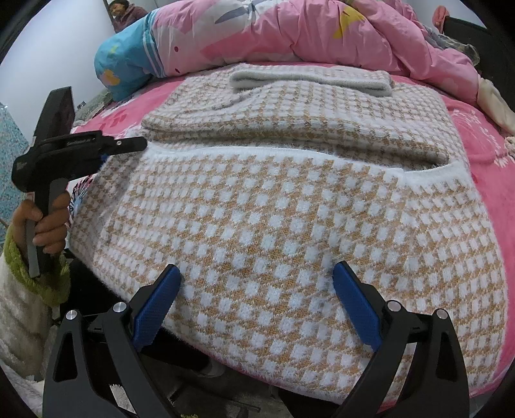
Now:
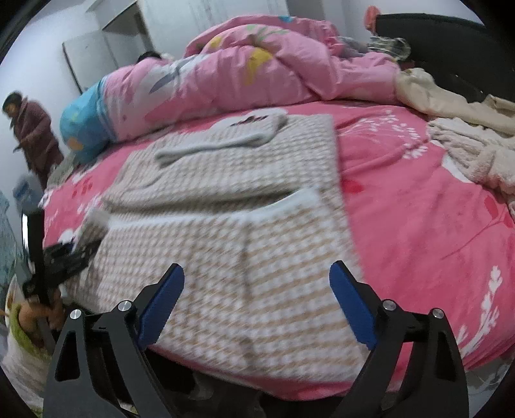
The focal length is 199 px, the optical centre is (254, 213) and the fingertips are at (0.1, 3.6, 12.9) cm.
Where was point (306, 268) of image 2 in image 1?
[473, 259]
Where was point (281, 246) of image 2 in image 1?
[446, 227]
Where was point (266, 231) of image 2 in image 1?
[427, 203]
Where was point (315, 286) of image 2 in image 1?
[480, 283]
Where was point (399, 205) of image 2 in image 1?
[503, 210]
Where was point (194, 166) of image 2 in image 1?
[306, 92]
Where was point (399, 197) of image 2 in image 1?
[502, 201]
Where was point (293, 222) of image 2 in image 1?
[451, 198]
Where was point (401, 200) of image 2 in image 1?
[503, 205]
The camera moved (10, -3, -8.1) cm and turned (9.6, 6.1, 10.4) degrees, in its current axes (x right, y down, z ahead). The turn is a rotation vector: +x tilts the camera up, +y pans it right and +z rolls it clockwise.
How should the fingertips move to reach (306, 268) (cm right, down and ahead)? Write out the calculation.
In image 1: (473, 259)
Lens distortion: too large to triangulate
Estimated depth ≈ 15.9 cm
Right of the camera ≈ 4.3 cm
Down from the camera ≈ 4.6 cm
From the fingertips = (right, down, depth) - fingertips = (4.3, 4.6, 15.9) - (0.1, 3.6, 12.9) = (4.2, 1.0, 3.0) cm
Between the fingers? no
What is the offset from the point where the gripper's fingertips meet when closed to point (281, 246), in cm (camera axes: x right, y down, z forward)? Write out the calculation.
In image 1: (446, 227)
Lens distortion: too large to triangulate
Estimated depth ≈ 18.3 cm
Right of the camera = (x - centre x) · depth / focal length = (281 - 254) · 18.3 / 199 = 2.5 cm
Down from the camera = (y - centre y) · depth / focal length = (246 - 213) · 18.3 / 199 = 3.0 cm
From the fingertips = (right, down, depth) - fingertips = (2.5, 3.0, 18.3) - (0.1, 3.6, 12.9) = (2.4, -0.6, 5.4) cm
Between the fingers? no
